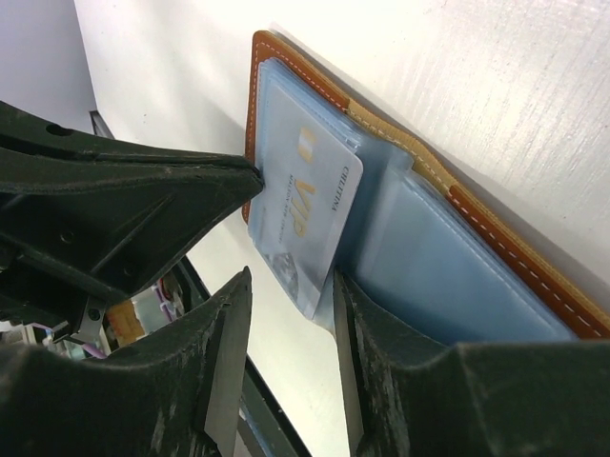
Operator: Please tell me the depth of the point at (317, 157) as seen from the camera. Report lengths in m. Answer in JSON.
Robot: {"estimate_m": 0.124}
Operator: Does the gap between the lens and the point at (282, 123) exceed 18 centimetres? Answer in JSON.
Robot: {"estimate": false}
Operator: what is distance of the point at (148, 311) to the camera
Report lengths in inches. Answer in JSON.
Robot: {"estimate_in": 28.4}
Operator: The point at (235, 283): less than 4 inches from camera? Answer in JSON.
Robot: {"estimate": false}
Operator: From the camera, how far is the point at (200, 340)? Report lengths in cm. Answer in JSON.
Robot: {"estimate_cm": 8.2}
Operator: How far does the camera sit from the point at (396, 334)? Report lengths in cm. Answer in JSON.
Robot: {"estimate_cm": 8.4}
